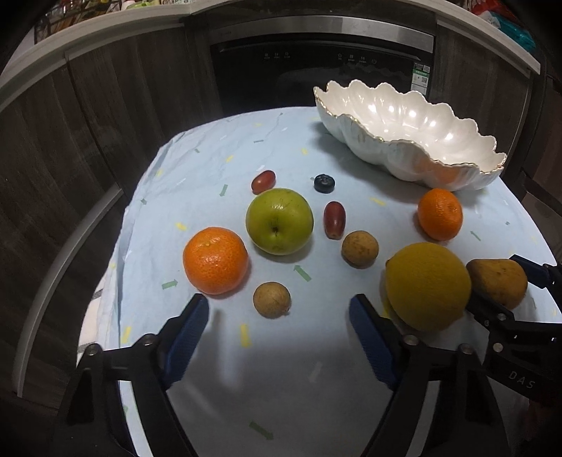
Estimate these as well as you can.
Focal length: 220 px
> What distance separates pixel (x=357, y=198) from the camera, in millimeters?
200 mm from the camera.
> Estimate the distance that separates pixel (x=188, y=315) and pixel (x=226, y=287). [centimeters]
Somewhere around 4.6 cm.
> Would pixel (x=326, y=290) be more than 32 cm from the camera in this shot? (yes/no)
No.
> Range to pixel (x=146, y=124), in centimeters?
Somewhere near 39.1 cm.
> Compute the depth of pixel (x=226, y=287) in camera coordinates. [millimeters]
About 133 mm from the camera.
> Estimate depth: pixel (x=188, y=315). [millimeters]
I'd estimate 88 mm.
